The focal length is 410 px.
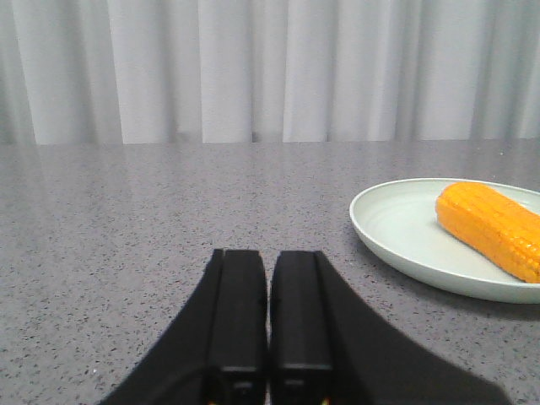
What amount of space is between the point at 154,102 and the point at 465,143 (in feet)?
1.725

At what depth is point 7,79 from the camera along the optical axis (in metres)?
0.690

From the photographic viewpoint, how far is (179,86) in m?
0.711

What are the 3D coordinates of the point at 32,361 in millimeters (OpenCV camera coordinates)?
(-133, 99, 232)

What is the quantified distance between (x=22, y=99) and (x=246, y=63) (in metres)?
0.383

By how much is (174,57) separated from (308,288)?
0.662 m

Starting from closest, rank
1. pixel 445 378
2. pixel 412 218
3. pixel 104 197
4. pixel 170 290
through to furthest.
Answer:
pixel 445 378 → pixel 170 290 → pixel 412 218 → pixel 104 197

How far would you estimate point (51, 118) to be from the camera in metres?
0.707

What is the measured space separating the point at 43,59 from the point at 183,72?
8.64 inches

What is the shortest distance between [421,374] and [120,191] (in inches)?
18.76

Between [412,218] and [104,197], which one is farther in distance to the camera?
[104,197]

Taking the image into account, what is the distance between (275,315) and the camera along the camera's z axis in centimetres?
9.0

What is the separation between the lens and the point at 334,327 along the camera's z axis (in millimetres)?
80

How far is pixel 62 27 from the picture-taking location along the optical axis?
2.164 feet

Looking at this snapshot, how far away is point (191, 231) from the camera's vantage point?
0.387 metres

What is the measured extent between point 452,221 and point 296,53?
426 mm

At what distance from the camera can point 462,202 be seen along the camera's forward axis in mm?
339

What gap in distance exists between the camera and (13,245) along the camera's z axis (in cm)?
36.9

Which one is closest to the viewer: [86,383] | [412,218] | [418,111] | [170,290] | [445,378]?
[445,378]

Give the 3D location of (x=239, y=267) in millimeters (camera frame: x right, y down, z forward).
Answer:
(-8, 21, 103)

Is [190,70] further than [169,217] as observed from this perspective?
Yes

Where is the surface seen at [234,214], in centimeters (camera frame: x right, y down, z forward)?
(-3.7, 3.2, 42.2)

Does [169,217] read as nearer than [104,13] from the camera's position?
Yes
